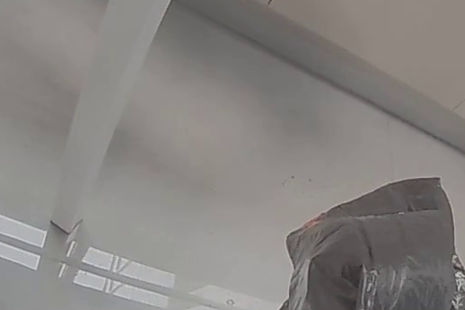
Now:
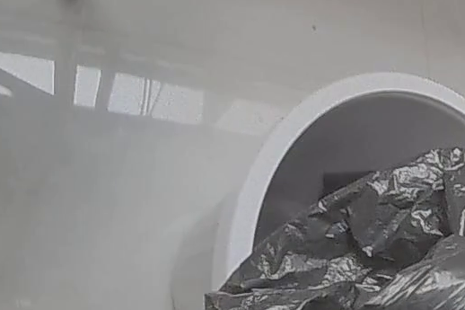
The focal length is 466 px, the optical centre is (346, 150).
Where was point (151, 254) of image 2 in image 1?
out of view
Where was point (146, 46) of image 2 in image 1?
[133, 288]
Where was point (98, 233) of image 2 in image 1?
out of view
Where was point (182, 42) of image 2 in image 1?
[168, 287]
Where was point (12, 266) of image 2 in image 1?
out of view
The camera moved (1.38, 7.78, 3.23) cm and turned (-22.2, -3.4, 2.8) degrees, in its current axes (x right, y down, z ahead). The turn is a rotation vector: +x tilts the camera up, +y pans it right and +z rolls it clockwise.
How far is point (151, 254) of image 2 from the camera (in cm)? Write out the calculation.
Same point in image 1: out of view, so can't triangulate
Depth by eye ≈ 39.3 cm
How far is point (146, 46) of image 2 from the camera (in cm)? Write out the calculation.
Same point in image 1: (133, 288)
Lens distortion: too large to triangulate
Depth by eye ≈ 44.6 cm
